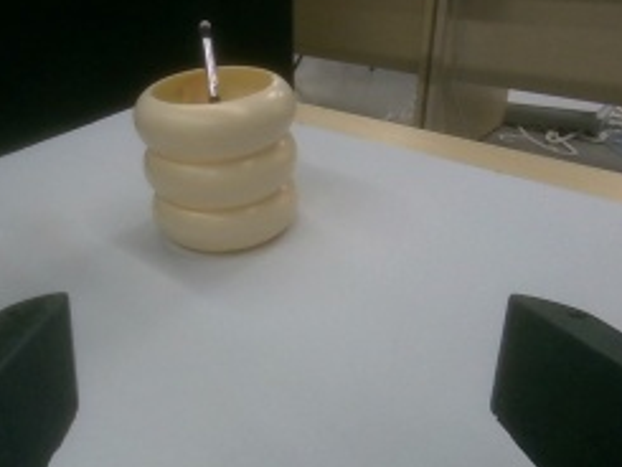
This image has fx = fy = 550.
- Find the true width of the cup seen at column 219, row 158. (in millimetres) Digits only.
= 95
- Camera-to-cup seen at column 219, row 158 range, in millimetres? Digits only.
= 326
